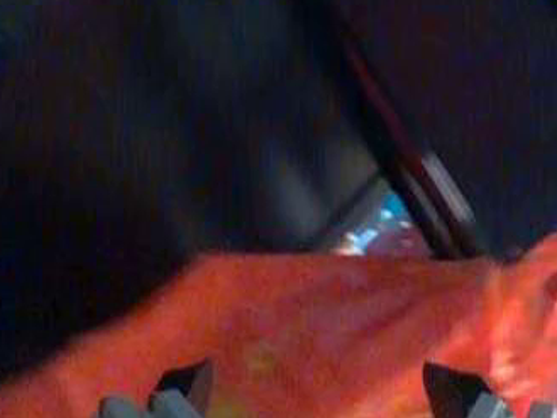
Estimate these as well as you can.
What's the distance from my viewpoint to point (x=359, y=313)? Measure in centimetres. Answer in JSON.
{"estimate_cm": 34.9}

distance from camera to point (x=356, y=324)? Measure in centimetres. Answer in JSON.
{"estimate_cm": 34.5}

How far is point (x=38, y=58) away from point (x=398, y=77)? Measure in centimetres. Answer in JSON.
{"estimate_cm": 32.4}

